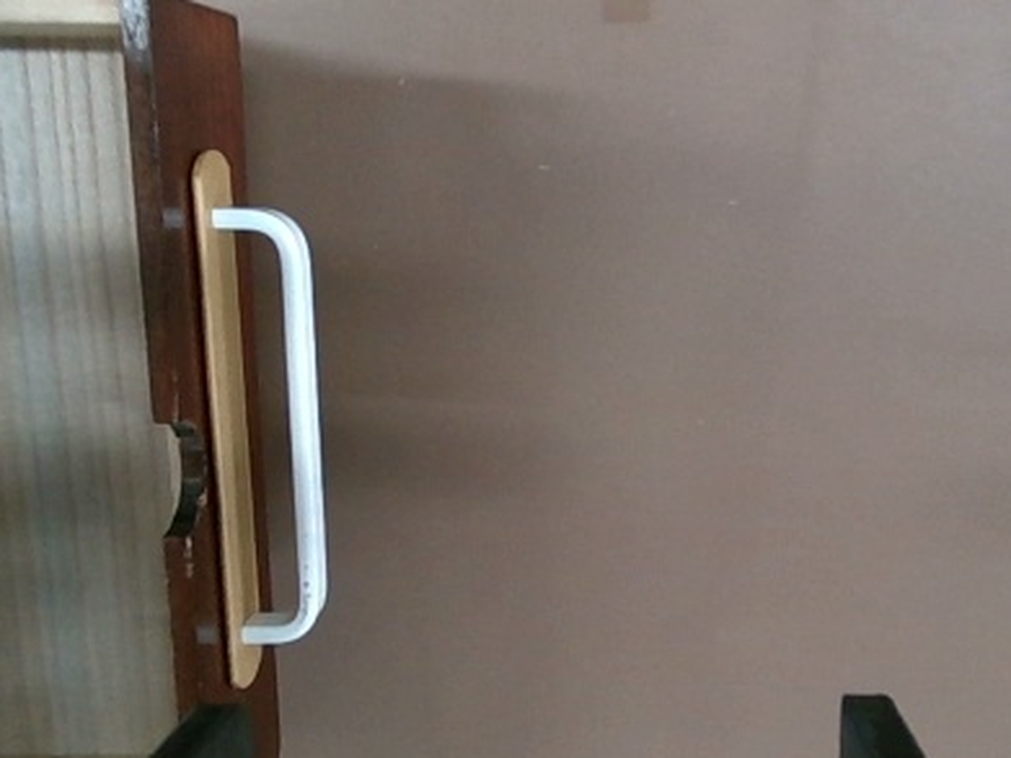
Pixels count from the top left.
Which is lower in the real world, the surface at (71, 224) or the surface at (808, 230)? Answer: The surface at (808, 230).
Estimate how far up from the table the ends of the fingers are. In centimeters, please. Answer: 36.4 centimetres.
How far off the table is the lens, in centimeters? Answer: 51.2 centimetres.
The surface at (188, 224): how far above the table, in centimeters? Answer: 14.6 centimetres.
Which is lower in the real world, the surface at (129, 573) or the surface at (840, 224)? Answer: The surface at (840, 224).
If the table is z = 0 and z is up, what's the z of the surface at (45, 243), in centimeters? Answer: 14.9 centimetres.
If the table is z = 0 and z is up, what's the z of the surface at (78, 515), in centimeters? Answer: 14.1 centimetres.
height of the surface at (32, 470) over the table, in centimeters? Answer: 14.5 centimetres.
